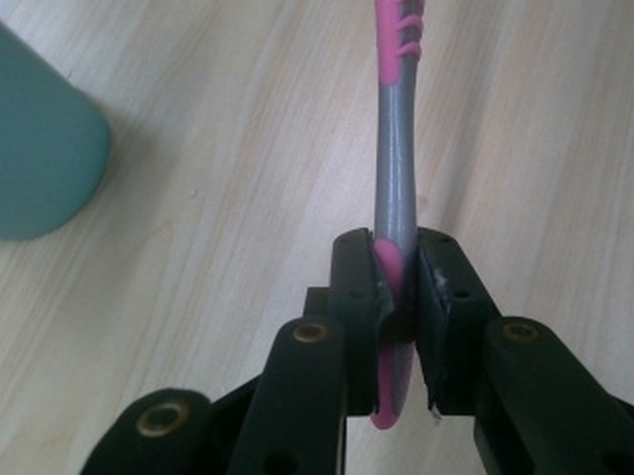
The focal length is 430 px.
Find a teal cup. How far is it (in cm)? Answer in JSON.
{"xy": [18, 127], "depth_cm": 12.9}
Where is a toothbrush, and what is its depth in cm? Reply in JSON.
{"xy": [405, 220], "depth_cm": 8.6}
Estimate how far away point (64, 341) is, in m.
0.158
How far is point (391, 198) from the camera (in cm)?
8.5
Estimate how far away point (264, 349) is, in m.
0.148
